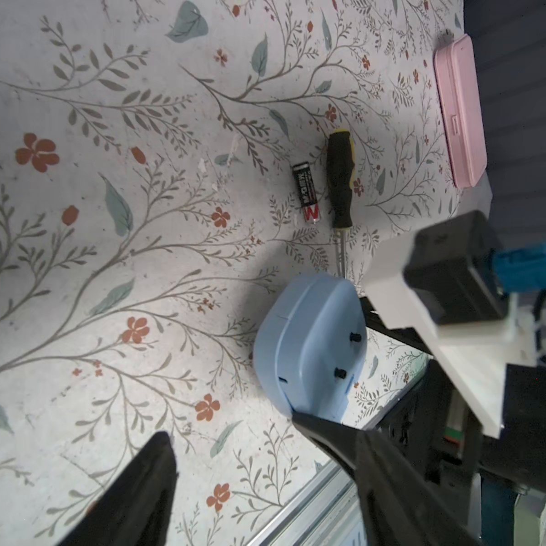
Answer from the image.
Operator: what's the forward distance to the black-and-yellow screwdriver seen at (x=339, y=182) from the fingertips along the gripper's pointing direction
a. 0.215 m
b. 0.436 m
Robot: a.
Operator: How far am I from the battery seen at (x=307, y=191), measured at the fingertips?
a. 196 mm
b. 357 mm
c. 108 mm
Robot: a.
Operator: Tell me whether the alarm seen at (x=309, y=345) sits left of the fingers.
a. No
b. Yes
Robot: a.
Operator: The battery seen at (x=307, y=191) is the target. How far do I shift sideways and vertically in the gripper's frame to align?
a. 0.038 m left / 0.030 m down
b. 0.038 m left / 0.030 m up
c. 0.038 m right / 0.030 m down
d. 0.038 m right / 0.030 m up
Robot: d.
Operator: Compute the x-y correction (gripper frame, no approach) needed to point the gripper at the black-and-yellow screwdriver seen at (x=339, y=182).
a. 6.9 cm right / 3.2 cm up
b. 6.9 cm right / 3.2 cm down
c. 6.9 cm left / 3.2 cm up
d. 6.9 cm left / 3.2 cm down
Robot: a.
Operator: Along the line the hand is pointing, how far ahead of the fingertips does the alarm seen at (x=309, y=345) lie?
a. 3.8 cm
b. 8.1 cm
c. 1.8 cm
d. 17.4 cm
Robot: b.
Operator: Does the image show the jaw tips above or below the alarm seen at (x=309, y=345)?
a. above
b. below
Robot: b.
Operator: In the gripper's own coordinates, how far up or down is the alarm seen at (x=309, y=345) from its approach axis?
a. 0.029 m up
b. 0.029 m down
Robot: b.
